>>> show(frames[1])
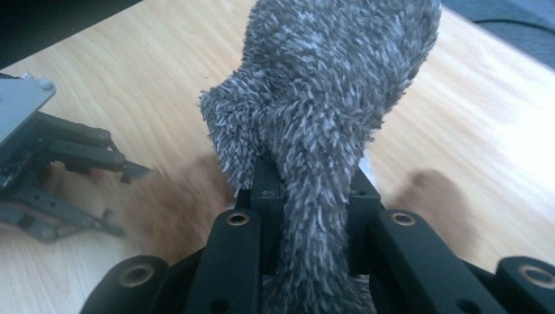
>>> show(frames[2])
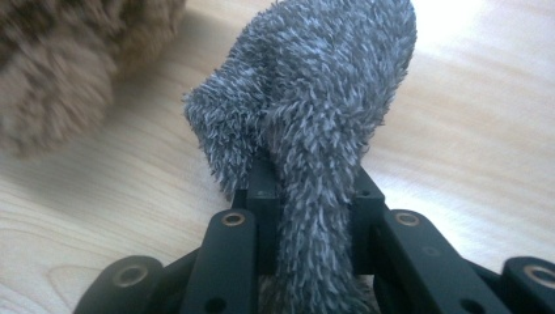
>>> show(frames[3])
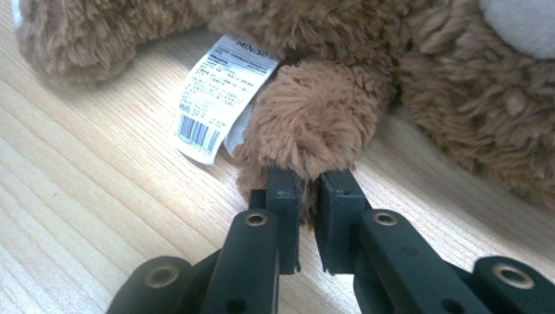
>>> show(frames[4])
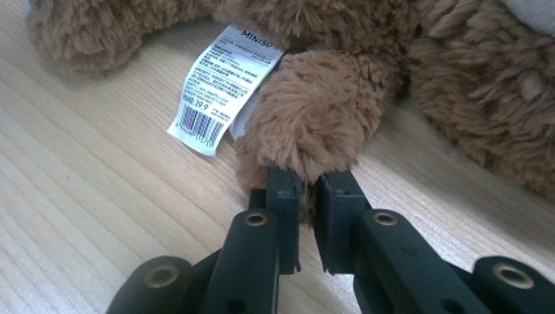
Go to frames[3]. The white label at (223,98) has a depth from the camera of 145 mm.
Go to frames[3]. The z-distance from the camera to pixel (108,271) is 119 mm.
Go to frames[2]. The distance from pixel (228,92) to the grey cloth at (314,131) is 37 mm.
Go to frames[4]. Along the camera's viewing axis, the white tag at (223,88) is 157 mm out.
